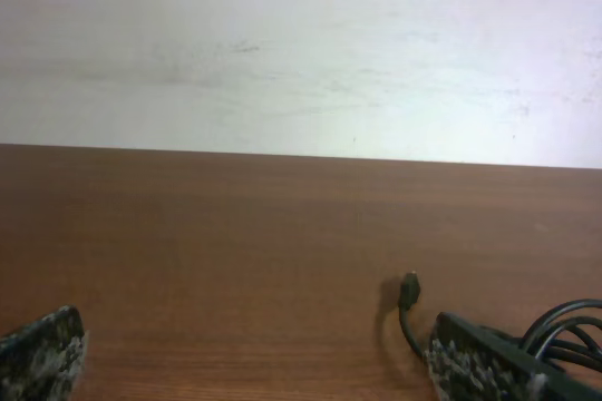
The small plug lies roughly 28.3 cm from the fingertips.
